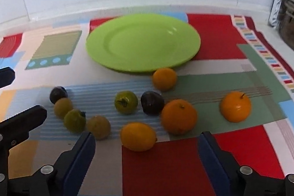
To grasp the yellow-orange fruit at column 138, row 136, the gripper must open about 3.7 centimetres.
The photo places the empty green plate at column 143, row 43 at a depth of 34.6 centimetres.
The distance between the lens and the yellow-orange fruit at column 138, row 136 is 17.6 centimetres.
